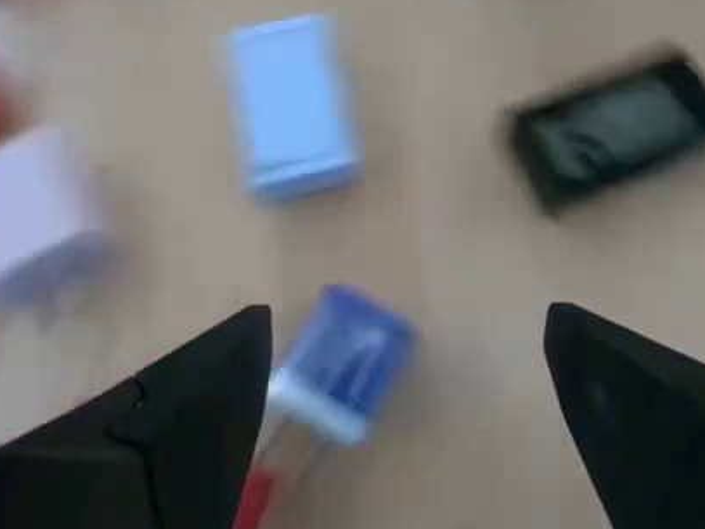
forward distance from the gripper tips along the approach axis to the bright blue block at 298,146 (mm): 84
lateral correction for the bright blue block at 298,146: left
